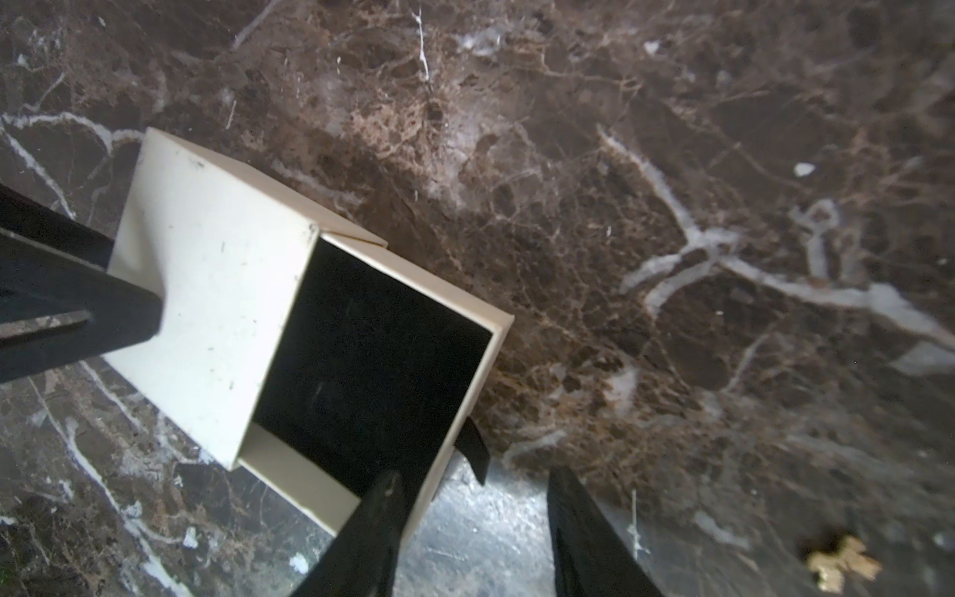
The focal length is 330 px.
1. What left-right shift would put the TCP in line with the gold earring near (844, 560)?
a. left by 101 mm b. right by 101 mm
b
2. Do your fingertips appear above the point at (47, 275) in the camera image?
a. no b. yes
a
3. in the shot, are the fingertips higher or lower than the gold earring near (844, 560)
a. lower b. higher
b
